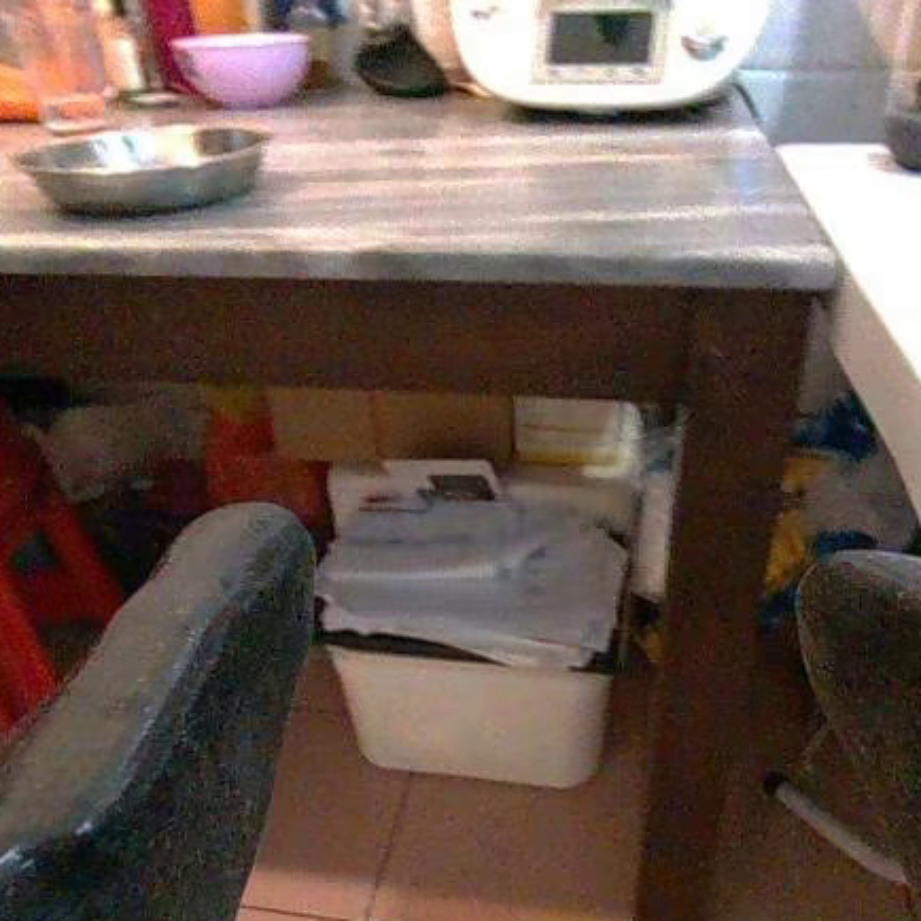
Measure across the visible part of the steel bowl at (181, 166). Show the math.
Actual size: about 12.7 cm
Edges: (37, 182), (260, 158)
Size in pixels = sqrt((260 - 37)^2 + (182 - 158)^2) = 224 px
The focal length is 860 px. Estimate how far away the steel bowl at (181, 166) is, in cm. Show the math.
Distance from the camera = focal length * actual size / size in pixels = 860 * 12.7 / 224 = 48.8 cm
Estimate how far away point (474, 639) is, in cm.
85.9
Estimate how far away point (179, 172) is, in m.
0.487
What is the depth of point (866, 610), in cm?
9.2
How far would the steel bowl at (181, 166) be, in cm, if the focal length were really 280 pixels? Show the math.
Distance from the camera = focal length * actual size / size in pixels = 280 * 12.7 / 224 = 15.9 cm
